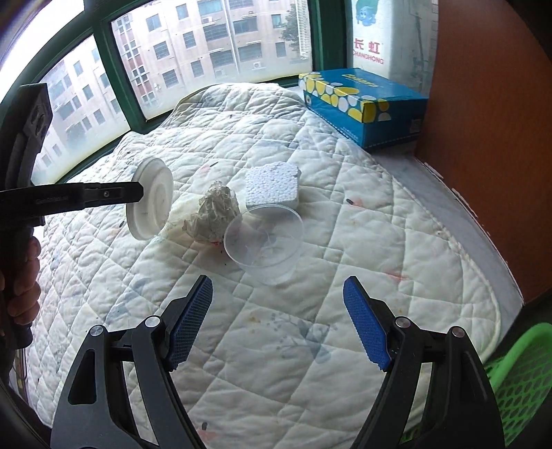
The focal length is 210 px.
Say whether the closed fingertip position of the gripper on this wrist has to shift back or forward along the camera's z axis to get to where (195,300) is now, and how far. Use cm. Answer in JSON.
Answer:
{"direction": "back", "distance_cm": 3.8}

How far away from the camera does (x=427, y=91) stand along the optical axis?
61.0 centimetres

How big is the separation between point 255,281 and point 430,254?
0.606 ft

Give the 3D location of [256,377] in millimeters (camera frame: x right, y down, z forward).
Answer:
(-17, 127, 141)

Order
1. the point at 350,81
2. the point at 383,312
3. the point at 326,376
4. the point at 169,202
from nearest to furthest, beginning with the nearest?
the point at 383,312
the point at 326,376
the point at 169,202
the point at 350,81

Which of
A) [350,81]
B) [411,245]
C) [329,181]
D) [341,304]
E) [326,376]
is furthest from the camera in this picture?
[350,81]

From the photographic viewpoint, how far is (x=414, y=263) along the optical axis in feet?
0.589

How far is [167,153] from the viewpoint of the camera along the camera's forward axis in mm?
381

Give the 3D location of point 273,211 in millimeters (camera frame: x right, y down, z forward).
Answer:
(-4, -13, 231)

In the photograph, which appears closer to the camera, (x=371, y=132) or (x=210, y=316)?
(x=210, y=316)

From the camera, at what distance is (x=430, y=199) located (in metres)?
0.233

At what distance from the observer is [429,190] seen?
0.793 feet

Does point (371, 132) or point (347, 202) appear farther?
point (371, 132)

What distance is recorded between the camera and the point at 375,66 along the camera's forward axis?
0.610 meters

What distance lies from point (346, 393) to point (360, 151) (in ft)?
0.988

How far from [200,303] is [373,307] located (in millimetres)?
83

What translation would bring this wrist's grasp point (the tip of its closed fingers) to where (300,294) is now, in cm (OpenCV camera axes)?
(1.9, 2.7, 5.4)

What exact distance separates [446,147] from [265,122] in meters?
0.328

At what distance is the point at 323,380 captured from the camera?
5.20 inches

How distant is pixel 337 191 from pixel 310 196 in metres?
0.034

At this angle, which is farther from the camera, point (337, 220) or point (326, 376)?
point (337, 220)

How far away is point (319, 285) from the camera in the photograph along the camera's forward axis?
0.610 ft

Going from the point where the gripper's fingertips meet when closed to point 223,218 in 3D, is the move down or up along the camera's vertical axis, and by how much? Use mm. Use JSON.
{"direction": "up", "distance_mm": 41}

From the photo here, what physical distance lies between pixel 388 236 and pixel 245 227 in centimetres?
15.7

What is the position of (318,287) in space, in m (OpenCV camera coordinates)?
(0.037, 0.058, 0.185)

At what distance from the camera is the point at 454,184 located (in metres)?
0.224

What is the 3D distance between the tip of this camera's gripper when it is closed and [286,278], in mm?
67
